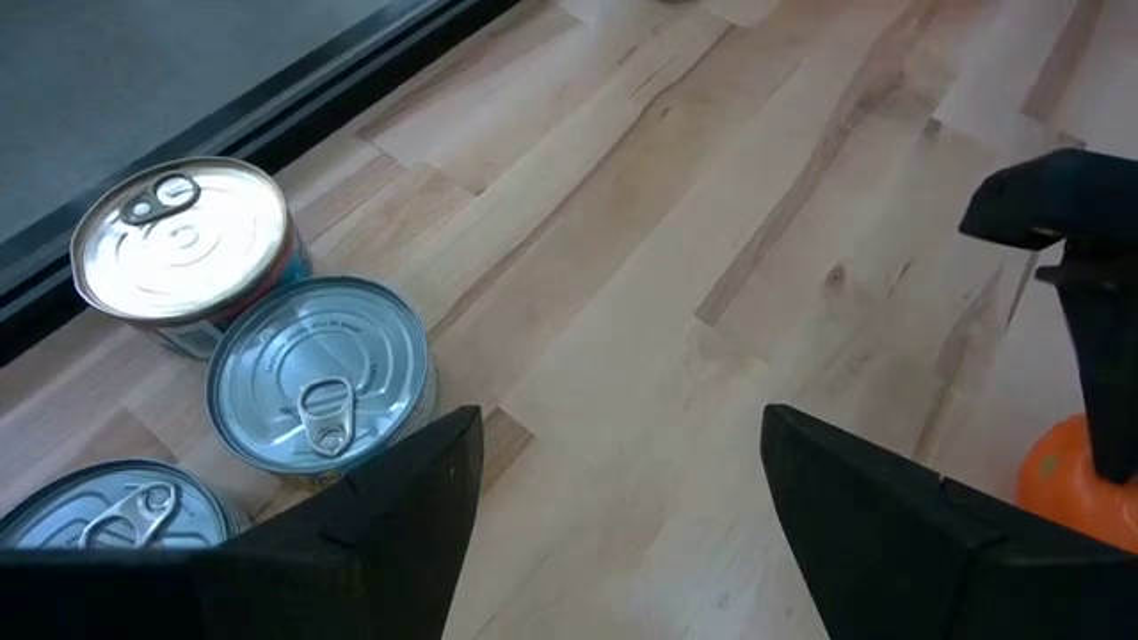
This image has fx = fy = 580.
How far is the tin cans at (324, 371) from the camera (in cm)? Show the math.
Actual size ≈ 8.5 cm
Opposite edges: (220, 436), (417, 315)
Size in pixels = sqrt((417 - 220)^2 + (436 - 315)^2) = 231 px
Distance from the camera = focal length * actual size / size in pixels = 580 * 8.5 / 231 = 21.3 cm
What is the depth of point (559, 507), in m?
0.24
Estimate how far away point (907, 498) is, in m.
0.07
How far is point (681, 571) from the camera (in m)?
0.23
